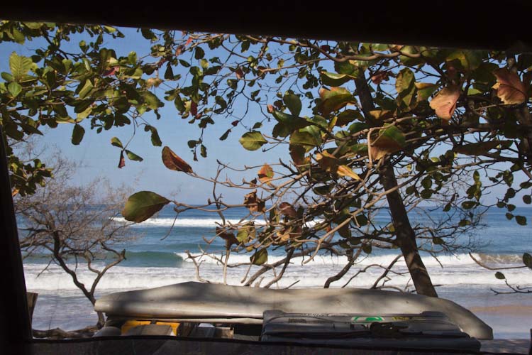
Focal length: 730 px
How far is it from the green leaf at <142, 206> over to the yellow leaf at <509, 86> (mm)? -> ~1610 mm
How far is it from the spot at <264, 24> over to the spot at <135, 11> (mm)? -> ~389 mm
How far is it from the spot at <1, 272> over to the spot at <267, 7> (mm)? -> ~1177 mm
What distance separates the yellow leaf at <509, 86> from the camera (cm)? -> ~291.4 cm
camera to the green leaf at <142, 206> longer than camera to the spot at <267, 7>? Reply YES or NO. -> YES
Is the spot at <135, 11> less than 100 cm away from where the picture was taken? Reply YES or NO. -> NO
